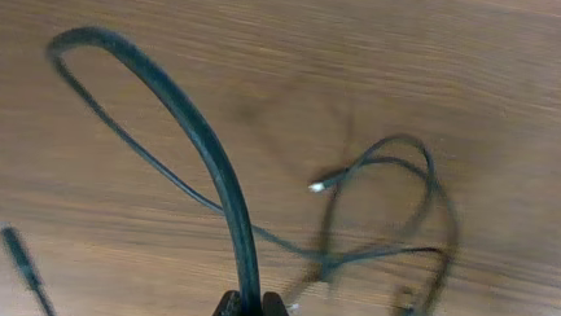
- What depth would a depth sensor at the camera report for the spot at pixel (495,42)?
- Around 411 millimetres.
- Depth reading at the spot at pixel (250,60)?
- Around 385 millimetres.
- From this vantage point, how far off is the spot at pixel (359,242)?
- Around 374 millimetres.
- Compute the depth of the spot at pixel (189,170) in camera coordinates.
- Around 367 millimetres.
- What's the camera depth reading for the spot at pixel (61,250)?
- Around 347 millimetres.
